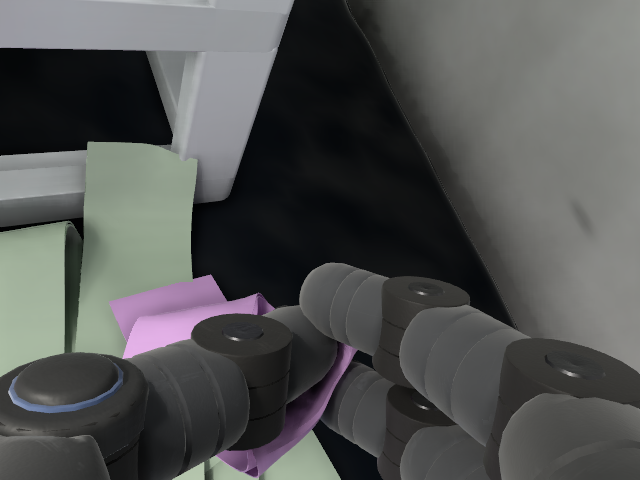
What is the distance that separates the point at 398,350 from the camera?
0.395 ft

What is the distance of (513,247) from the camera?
34.4cm

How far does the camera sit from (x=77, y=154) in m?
0.258

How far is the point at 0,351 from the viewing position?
0.675 feet

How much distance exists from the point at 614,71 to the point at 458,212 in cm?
14.4

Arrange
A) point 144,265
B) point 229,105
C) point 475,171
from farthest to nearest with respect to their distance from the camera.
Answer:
1. point 475,171
2. point 144,265
3. point 229,105

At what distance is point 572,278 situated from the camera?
0.306 metres

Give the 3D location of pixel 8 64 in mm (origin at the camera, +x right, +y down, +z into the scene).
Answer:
(-174, -98, 288)

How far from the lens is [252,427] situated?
11.8 cm

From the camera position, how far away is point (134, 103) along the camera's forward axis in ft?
0.995

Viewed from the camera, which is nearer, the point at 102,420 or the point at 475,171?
the point at 102,420

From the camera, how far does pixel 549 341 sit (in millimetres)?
99

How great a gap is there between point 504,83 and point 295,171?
14.9 centimetres

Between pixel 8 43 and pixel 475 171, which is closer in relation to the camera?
pixel 8 43

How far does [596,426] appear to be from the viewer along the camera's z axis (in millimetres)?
71

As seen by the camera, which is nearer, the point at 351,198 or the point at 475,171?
the point at 351,198

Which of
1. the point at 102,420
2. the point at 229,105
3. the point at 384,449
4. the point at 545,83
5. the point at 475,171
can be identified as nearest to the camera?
the point at 102,420

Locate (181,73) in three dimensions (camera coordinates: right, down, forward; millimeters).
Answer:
(-81, -97, 300)

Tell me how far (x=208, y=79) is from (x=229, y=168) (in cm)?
6.3

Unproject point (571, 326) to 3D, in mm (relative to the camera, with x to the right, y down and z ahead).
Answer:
(151, 52, 310)

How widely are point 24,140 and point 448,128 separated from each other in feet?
0.917

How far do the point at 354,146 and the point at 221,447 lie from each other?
26.5 centimetres
